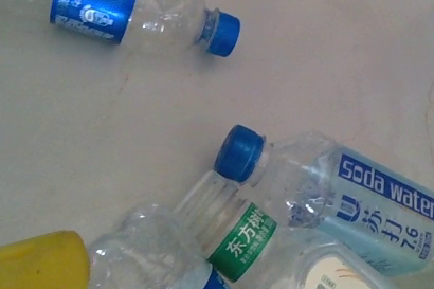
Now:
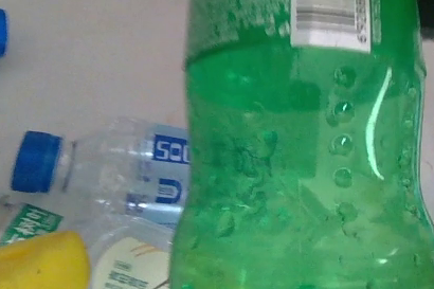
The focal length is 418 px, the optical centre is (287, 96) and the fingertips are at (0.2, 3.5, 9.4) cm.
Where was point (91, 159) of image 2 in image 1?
[285, 162]
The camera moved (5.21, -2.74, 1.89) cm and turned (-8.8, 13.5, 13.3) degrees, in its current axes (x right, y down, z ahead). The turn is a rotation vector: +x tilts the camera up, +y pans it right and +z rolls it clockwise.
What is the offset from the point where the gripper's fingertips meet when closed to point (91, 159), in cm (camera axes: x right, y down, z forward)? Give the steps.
Match in image 1: (285, 162)
Lens distortion: small
Without the rotation = (285, 162) rotated by (8.8, -13.5, -13.3) degrees = (194, 109)
Disparity in x = 194 - 91 = 103 px
Pixels from centre = 194 - 287 = -93 px
Depth = (focal length * move right - pixels from centre * move ahead) / disparity = (418 * 5.21 - (-93) * 1.89) / 103 = (2177.78 - (-175.77)) / 103 = 2353.55 / 103 = 22.9 cm
Right of the camera = (x - centre x) * depth / focal length = (91 - 287) * 22.9 / 418 = -10.7 cm
Down from the camera = (y - centre y) * depth / focal length = (159 - 96) * 22.9 / 418 = 3.5 cm
From the fingertips = (right, down, depth) - fingertips = (-10.7, 3.5, 22.9) - (0.2, 3.5, 9.4) = (-10.9, 0.0, 13.5) cm
Between the fingers? no
